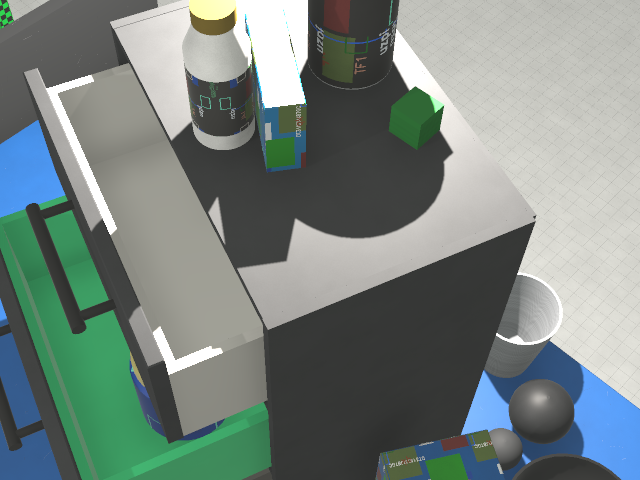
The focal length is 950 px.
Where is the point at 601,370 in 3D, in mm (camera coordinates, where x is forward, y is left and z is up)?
(2034, -603, -280)

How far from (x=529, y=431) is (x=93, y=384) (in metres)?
0.434

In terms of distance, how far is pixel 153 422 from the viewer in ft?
2.697

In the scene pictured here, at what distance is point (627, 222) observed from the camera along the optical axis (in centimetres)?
226.0

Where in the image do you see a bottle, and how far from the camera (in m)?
[219,75], 0.626 m

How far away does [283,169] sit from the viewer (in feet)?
2.219

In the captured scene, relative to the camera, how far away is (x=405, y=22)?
8.659 feet

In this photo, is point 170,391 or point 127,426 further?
point 127,426

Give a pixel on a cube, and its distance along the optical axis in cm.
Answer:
(416, 117), 67.3 cm

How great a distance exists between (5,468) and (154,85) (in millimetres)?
475

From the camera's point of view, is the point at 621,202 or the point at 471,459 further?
the point at 621,202

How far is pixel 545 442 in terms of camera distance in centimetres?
96.8

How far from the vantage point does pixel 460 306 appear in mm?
711

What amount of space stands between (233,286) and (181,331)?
5.7 centimetres

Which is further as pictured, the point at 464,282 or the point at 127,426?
the point at 127,426

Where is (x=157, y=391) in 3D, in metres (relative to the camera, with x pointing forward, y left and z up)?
(0.628, 0.108, -0.100)

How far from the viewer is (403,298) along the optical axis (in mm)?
656

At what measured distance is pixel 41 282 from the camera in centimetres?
93.2

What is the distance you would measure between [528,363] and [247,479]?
0.321 m
